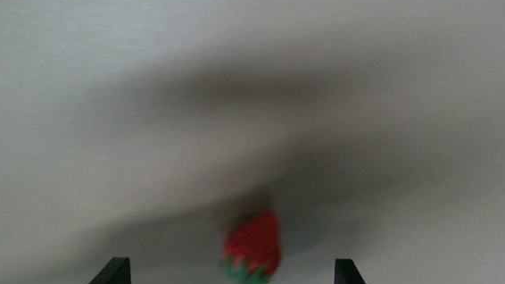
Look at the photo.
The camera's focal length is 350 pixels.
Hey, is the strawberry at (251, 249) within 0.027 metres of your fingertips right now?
Yes

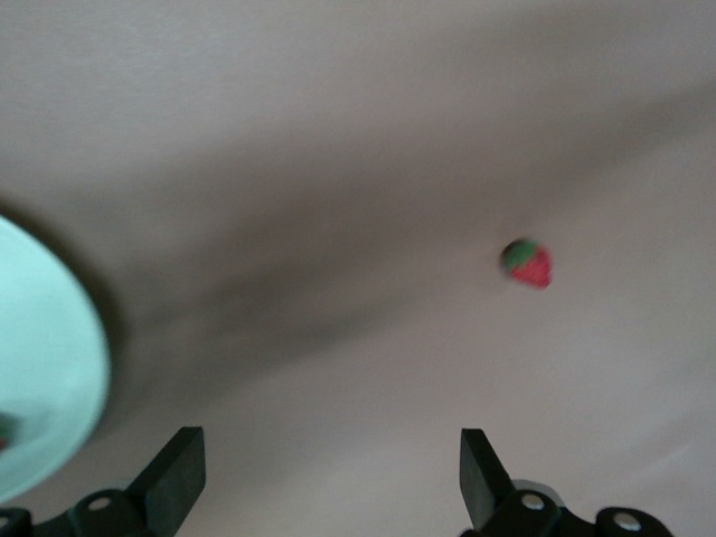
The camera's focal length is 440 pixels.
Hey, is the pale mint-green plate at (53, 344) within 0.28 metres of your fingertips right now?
Yes

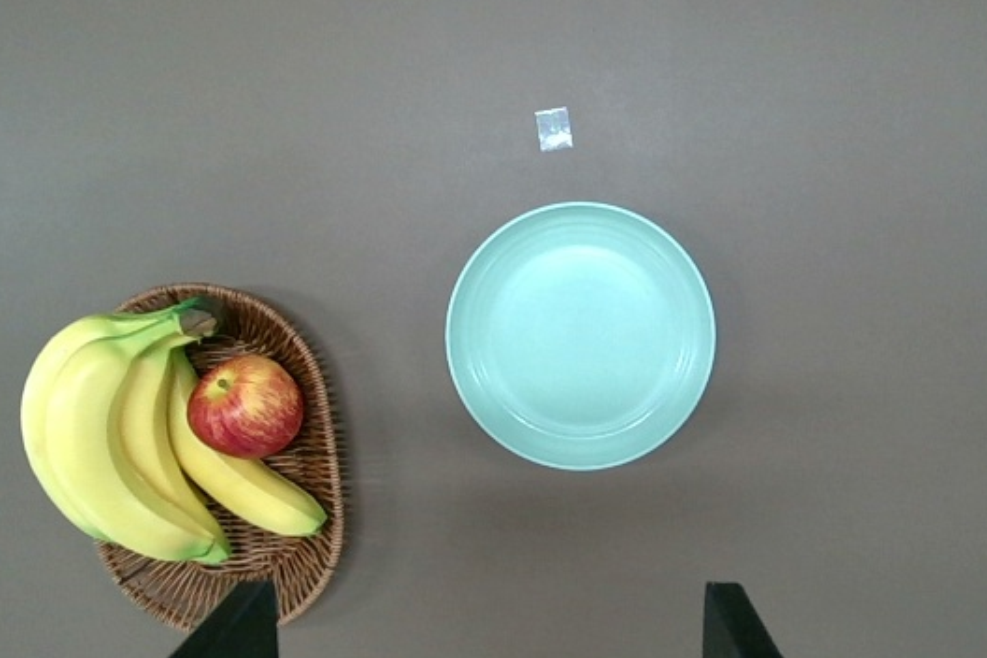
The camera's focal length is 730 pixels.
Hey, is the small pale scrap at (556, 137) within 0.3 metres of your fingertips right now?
No

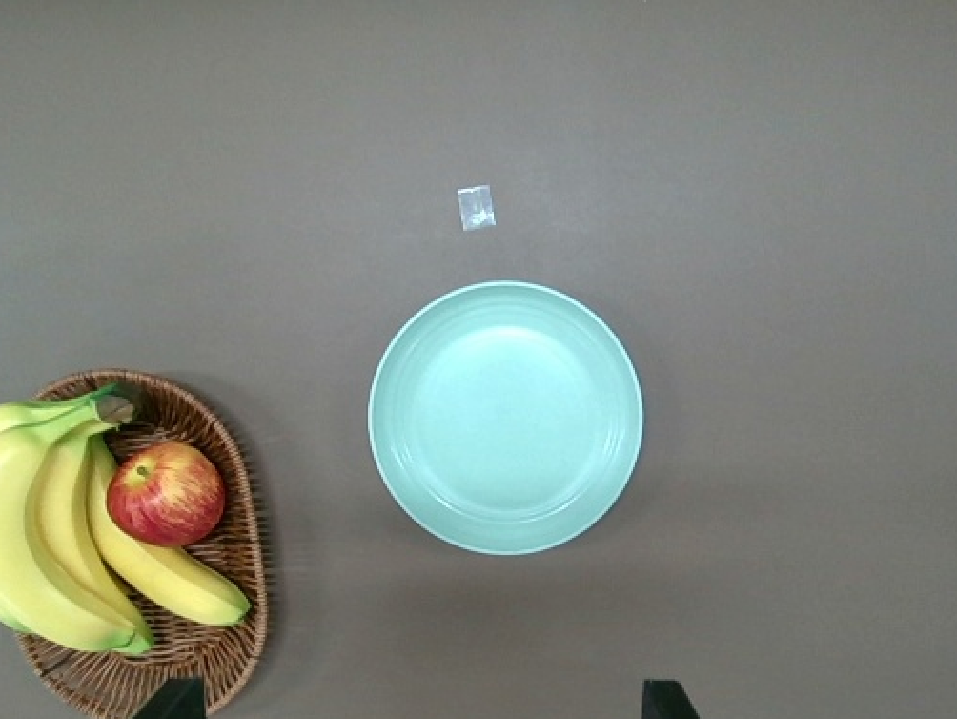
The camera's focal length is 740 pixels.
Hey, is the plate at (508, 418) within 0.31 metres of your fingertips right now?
No

